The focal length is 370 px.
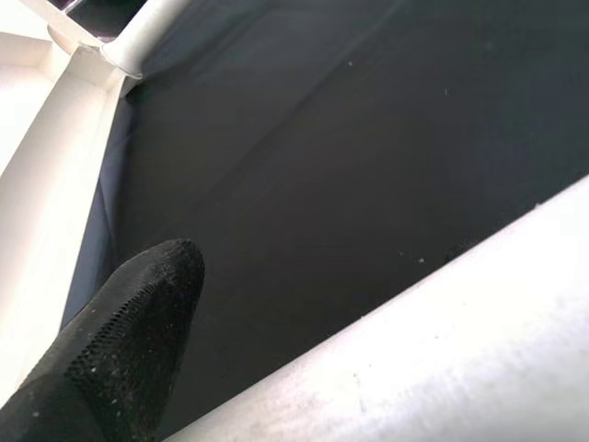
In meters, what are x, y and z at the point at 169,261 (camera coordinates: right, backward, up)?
(-0.028, -0.083, -0.010)

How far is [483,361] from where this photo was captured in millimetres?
61

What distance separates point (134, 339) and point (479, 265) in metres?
0.065

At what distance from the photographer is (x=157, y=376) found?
7.2 cm

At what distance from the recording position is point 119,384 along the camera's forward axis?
62mm

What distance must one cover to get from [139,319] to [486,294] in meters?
0.062

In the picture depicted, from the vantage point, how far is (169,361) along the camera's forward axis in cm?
7.7

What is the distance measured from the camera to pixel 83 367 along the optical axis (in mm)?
58

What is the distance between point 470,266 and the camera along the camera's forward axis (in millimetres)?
73

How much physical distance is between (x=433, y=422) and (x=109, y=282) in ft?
0.226

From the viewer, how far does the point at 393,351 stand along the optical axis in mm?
68

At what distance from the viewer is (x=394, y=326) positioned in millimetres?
71

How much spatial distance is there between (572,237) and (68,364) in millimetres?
86

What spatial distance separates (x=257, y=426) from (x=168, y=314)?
2.8 cm

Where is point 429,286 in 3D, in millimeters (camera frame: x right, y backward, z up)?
(27, -75, -14)

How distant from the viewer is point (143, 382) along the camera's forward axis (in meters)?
0.067

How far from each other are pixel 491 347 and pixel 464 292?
0.011 metres

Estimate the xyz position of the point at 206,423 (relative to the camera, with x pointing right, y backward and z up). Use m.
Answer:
(-0.018, -0.075, -0.041)
